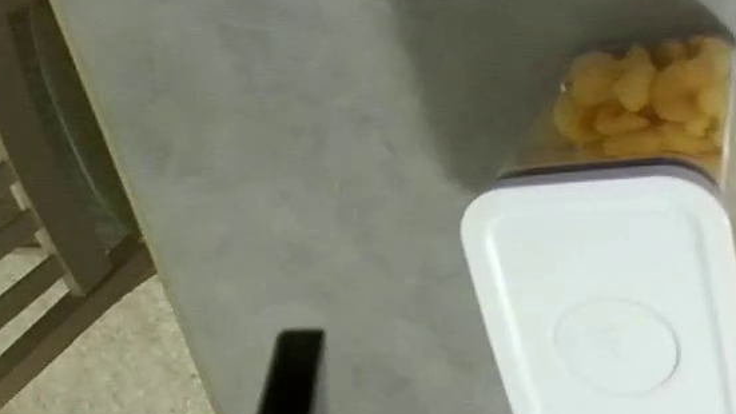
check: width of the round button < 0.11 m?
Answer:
yes
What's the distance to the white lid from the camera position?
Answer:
0.383 m
